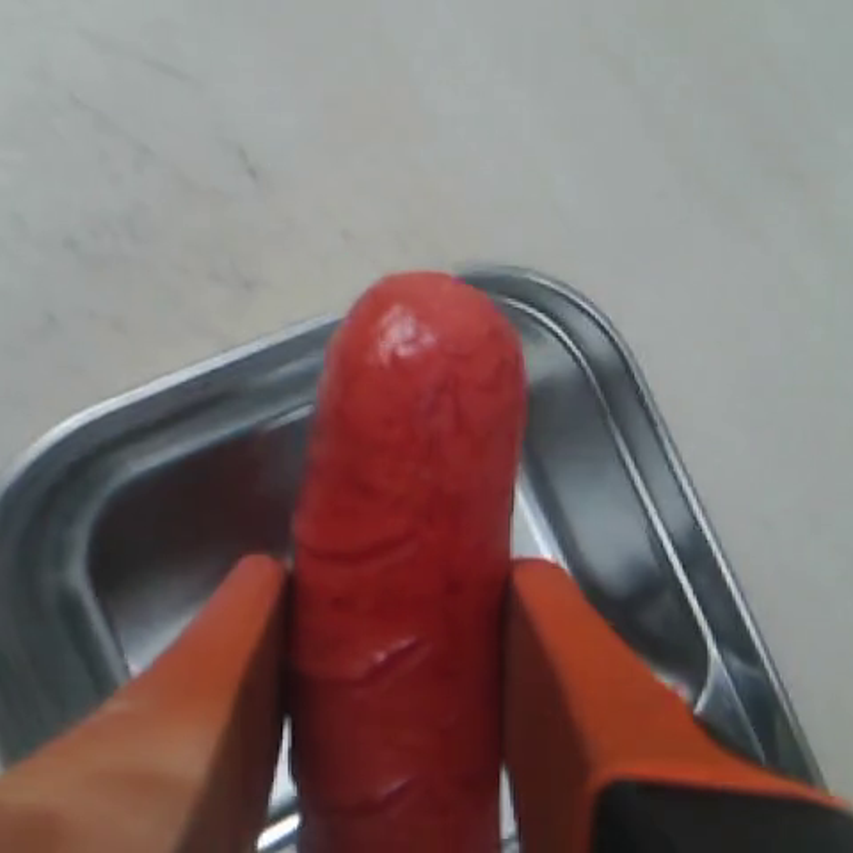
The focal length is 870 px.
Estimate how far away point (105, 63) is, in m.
0.237
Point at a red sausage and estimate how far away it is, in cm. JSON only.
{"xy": [402, 523], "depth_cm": 10.4}
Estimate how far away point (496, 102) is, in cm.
26.7
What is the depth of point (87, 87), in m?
0.235
